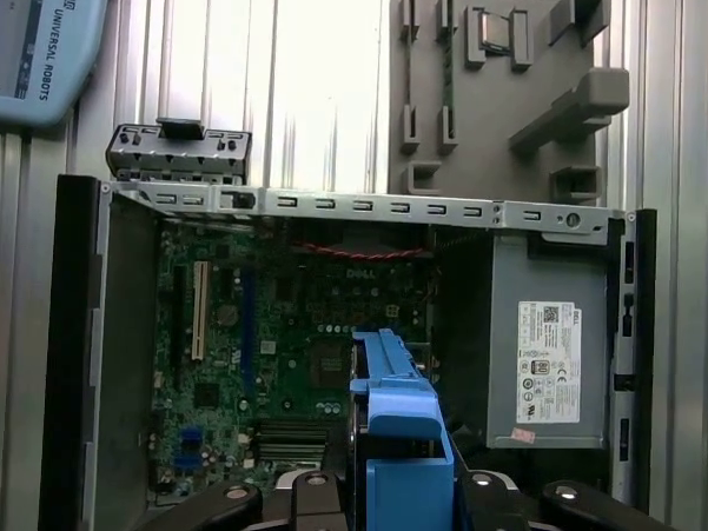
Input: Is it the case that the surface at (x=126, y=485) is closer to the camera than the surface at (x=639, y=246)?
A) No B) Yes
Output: A
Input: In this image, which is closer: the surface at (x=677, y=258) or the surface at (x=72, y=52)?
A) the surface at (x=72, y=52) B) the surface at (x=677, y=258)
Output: A
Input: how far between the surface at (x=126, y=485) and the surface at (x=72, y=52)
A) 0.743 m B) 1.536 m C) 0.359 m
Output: C
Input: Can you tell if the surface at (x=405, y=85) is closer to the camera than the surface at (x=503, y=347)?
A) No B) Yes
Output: A
